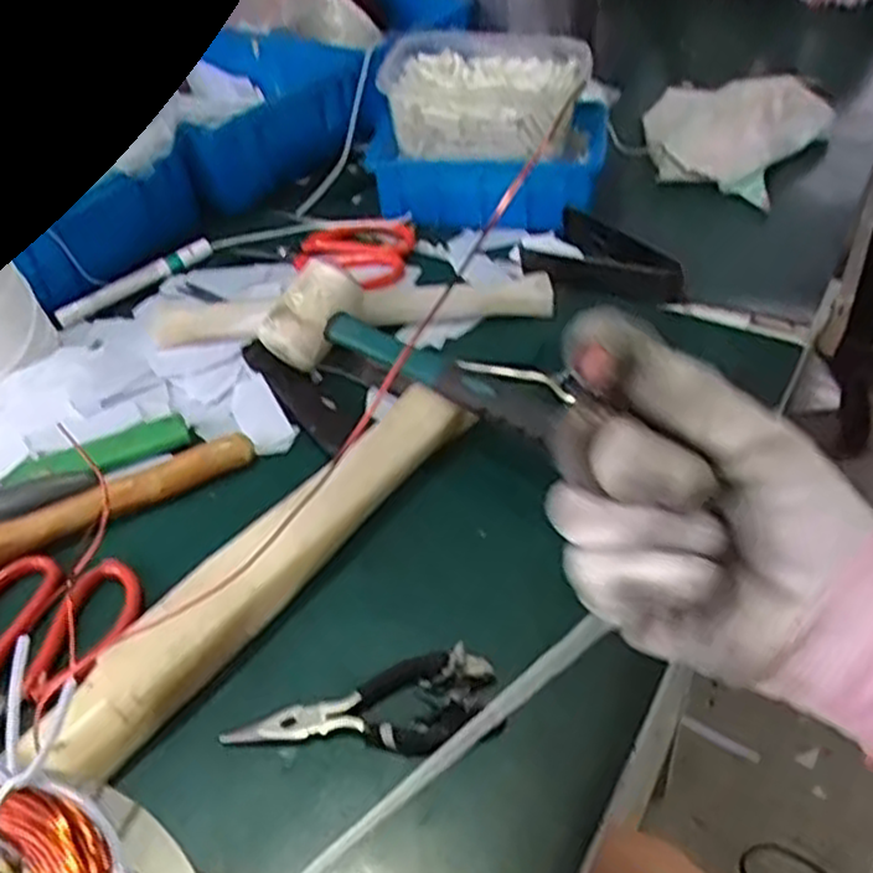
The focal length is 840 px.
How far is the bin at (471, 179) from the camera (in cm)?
71.8
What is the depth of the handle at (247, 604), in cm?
45.2
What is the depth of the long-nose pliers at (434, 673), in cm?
39.9
